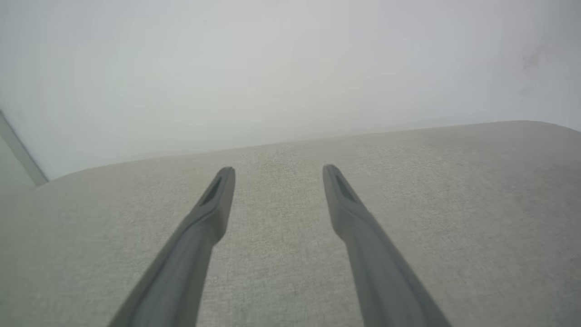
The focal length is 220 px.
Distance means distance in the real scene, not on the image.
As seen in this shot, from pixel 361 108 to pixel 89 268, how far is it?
0.597 meters

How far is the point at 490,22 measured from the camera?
528 millimetres

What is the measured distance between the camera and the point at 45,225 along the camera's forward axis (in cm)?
26.2

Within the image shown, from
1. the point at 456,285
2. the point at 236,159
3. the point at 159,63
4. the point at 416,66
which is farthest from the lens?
the point at 416,66

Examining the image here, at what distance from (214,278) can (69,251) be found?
171 mm

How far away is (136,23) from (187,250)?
0.557 meters

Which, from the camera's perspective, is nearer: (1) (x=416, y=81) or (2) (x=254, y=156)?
(2) (x=254, y=156)

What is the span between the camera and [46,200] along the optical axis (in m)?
0.315

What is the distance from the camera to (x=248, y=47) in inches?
19.21

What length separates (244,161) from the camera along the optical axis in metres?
0.371

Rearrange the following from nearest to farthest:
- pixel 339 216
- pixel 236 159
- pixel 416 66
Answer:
pixel 339 216, pixel 236 159, pixel 416 66

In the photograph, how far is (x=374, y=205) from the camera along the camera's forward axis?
0.255 metres

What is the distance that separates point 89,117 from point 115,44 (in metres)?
0.192

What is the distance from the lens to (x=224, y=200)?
0.285 ft

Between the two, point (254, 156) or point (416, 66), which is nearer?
point (254, 156)

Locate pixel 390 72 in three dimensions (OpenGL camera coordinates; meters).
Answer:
(0.252, 0.214, -0.557)

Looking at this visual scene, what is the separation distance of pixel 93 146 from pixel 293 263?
2.056ft

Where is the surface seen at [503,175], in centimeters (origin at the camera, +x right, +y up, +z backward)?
(28.9, -2.6, -29.1)

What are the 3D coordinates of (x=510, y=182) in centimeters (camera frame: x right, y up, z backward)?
(28.8, -3.3, -27.8)

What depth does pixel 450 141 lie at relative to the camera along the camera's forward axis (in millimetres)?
393

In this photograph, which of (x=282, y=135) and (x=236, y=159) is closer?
(x=236, y=159)

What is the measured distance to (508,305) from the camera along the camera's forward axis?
159mm

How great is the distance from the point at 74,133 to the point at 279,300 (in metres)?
0.657
